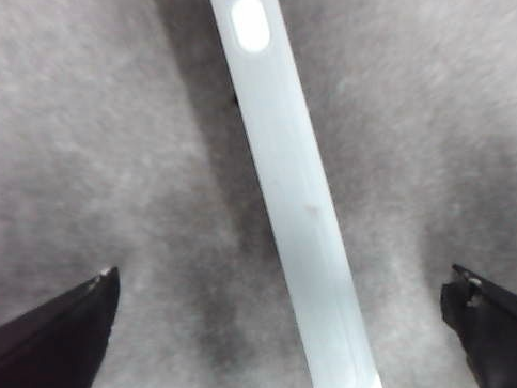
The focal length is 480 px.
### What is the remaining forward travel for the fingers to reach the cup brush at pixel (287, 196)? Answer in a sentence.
The approach-axis offset between the TCP and the cup brush at pixel (287, 196) is 2.6cm.

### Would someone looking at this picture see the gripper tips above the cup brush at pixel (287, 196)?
No.

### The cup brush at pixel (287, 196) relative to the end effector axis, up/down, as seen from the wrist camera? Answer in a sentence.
In the wrist view, the vertical jog that puts the tool tip in line with the cup brush at pixel (287, 196) is 1.9cm up.

